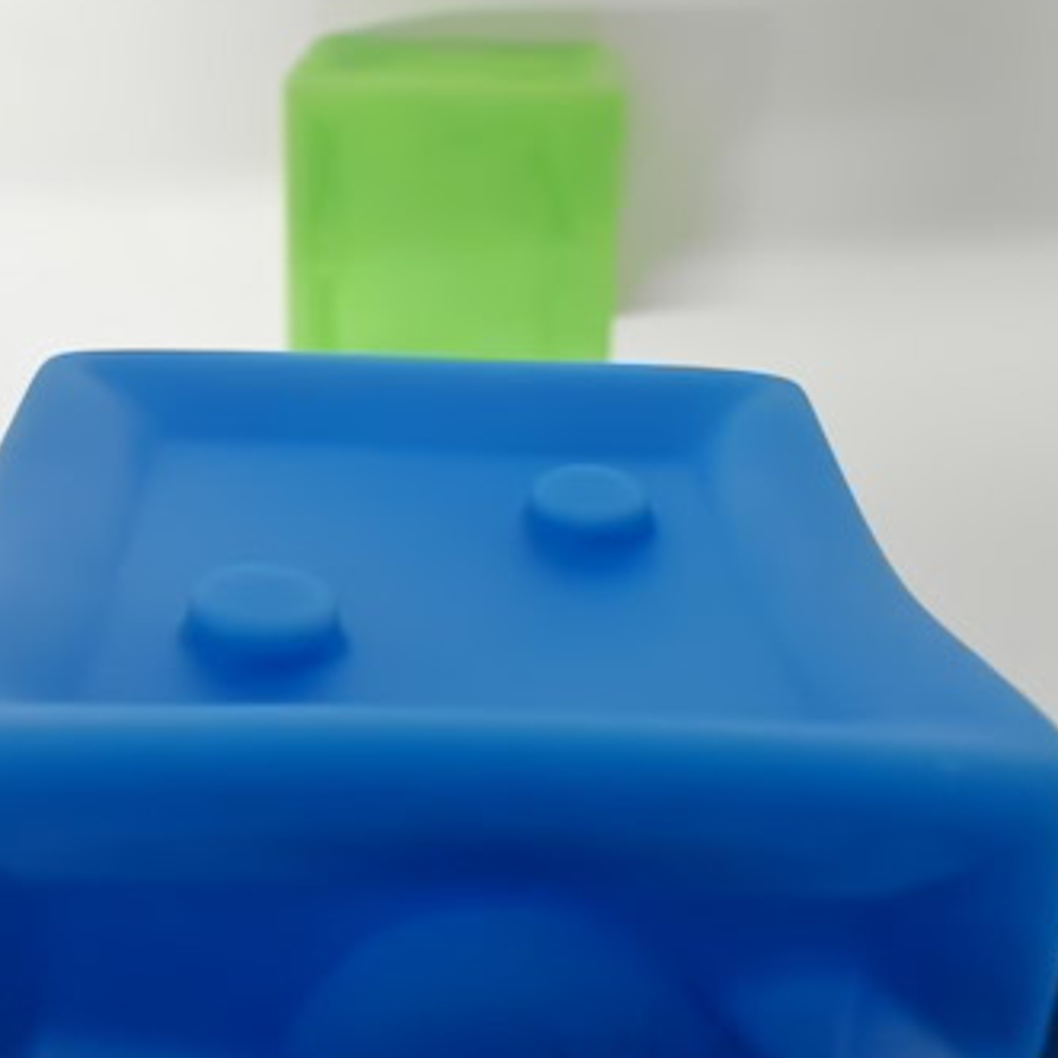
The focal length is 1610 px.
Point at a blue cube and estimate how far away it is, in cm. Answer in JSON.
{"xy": [676, 832], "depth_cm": 7.2}
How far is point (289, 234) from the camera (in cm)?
26.1
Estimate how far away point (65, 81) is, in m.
0.307
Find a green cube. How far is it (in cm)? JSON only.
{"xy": [455, 161], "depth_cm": 25.7}
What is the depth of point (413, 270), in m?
0.262
